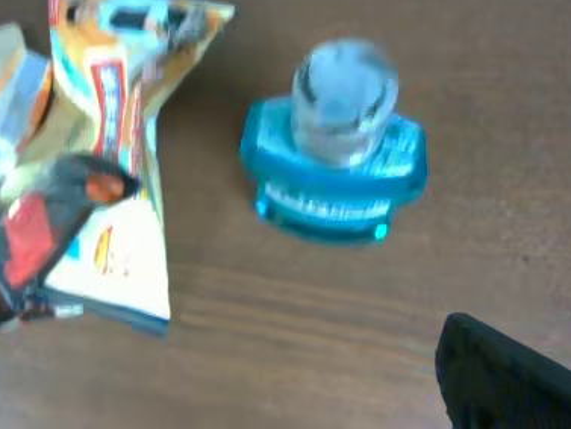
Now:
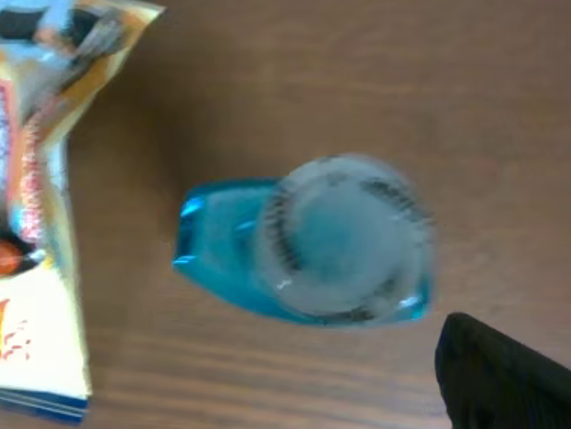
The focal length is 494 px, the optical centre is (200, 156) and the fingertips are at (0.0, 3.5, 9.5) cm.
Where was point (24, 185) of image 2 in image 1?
[131, 135]
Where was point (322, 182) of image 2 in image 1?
[332, 56]
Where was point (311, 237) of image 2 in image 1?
[323, 85]
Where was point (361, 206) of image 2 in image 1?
[356, 68]
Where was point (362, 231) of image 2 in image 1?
[356, 81]
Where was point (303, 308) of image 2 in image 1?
[318, 123]
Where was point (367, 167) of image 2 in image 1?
[362, 48]
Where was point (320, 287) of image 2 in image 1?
[329, 111]
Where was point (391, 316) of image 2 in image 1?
[374, 129]
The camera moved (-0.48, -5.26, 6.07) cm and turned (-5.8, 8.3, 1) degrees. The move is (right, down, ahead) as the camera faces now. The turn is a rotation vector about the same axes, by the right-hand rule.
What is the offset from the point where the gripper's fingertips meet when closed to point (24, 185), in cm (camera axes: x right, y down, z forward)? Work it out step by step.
Same point in image 1: (131, 135)
Lens distortion: small
With the camera's turn undone = (131, 135) rotated by (5.8, -8.3, -1) degrees = (54, 85)
Parallax in y = 85 - 185 = -100 px
Pixels from centre = 85 - 156 = -71 px
Depth = (focal length * move down - pixels from centre * move ahead) / parallax = (494 * (-5.26) - (-71) * 6.07) / (-100) = (-2598.44 - (-430.97)) / (-100) = -2167.47 / (-100) = 21.7 cm
Right of the camera = (x - centre x) * depth / focal length = (24 - 200) * 21.7 / 494 = -7.7 cm
Down from the camera = (y - centre y) * depth / focal length = (185 - 156) * 21.7 / 494 = 1.3 cm
Offset = (right, down, depth) - fingertips = (-7.7, 1.3, 21.7) - (0.0, 3.5, 9.5) = (-7.7, -2.2, 12.2) cm
Between the fingers? no
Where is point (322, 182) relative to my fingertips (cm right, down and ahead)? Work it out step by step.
Same point in image 1: (332, 56)
Lens distortion: small
With the camera's turn undone = (332, 56) rotated by (5.8, -8.3, -1) degrees = (258, 4)
Parallax in y = 4 - 182 = -178 px
Pixels from centre = 4 - 156 = -152 px
Depth = (focal length * move down - pixels from centre * move ahead) / parallax = (494 * (-5.26) - (-152) * 6.07) / (-178) = (-2598.44 - (-922.64)) / (-178) = -1675.8 / (-178) = 9.4 cm
Right of the camera = (x - centre x) * depth / focal length = (322 - 200) * 9.4 / 494 = 2.3 cm
Down from the camera = (y - centre y) * depth / focal length = (182 - 156) * 9.4 / 494 = 0.5 cm
Offset = (right, down, depth) - fingertips = (2.3, 0.5, 9.4) - (0.0, 3.5, 9.5) = (2.3, -3.0, -0.1) cm
Between the fingers? no
